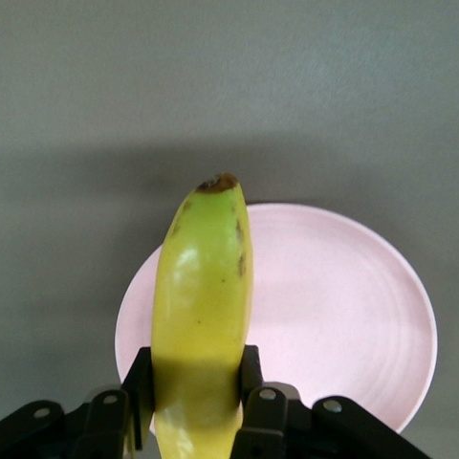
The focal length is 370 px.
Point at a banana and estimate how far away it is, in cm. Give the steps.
Position in the image: (201, 287)
Opposite edges: (152, 312), (248, 320)
Size in the image = √((248 − 152)² + (320 − 312)²) = 96 px
Actual size ≈ 3.6 cm
Distance from the camera = focal length × actual size ÷ size in the image = 370 × 3.6 ÷ 96 = 13.9 cm
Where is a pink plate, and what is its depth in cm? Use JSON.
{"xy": [336, 307], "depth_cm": 23.7}
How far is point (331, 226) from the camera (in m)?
0.213
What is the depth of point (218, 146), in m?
0.219
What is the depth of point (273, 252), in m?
0.228
